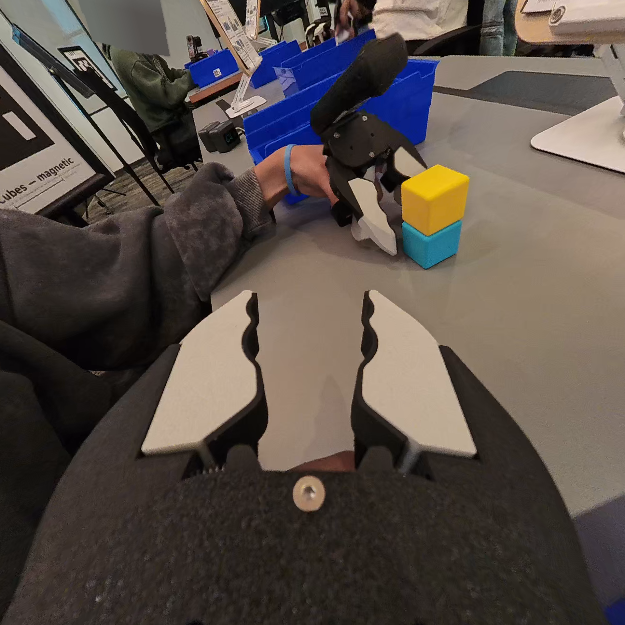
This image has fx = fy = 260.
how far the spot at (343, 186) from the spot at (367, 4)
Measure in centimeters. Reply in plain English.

It comes to 88 cm.

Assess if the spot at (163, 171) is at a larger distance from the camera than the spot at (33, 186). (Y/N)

Y

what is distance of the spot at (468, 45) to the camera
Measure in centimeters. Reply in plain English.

Close to 101 cm.

